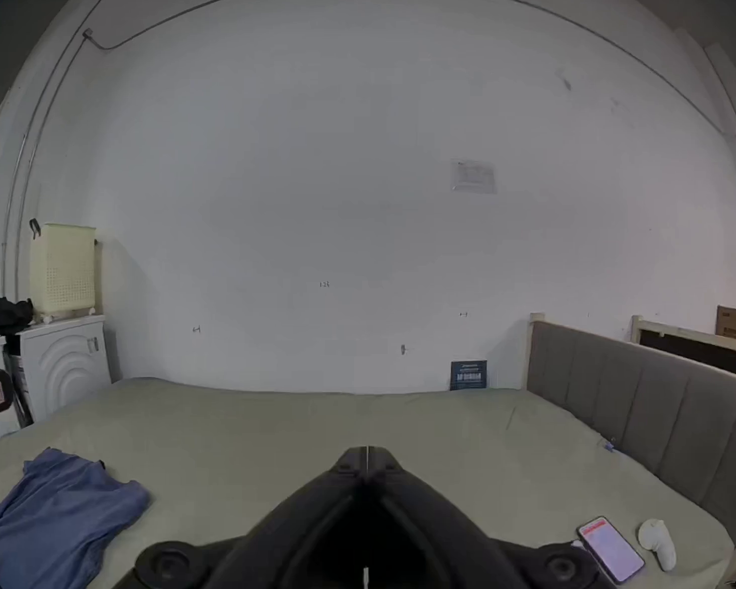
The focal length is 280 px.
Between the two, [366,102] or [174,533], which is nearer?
[174,533]

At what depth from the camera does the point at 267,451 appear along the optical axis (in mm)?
666

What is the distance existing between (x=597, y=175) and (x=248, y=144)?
186.7 centimetres

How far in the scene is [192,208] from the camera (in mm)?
1183

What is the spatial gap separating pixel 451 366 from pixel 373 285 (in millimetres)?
498

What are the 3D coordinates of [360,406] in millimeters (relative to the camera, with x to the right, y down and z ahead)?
(-29, 416, 1007)

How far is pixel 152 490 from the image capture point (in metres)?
0.412

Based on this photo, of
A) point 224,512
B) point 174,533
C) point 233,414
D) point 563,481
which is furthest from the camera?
point 233,414

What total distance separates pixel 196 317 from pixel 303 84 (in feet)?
4.116

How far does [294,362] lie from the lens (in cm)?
119.9

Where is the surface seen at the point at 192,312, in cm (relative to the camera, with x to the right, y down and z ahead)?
(-83.8, 6.8, 119.3)

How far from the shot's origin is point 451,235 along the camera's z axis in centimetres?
120.2

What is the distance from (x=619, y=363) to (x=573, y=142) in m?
1.312

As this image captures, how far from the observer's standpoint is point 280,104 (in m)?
1.173

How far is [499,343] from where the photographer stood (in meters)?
1.210

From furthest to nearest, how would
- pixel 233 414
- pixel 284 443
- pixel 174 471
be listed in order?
pixel 233 414 > pixel 284 443 > pixel 174 471

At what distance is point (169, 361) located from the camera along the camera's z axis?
119.5 centimetres

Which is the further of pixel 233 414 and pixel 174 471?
pixel 233 414

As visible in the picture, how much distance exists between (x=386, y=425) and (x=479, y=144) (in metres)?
1.294

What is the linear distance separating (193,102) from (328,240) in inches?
45.61

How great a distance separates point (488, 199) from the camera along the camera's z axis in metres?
1.201

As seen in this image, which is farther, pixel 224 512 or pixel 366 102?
pixel 366 102

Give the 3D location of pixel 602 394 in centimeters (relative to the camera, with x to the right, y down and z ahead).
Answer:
(69.9, 27.5, 61.7)
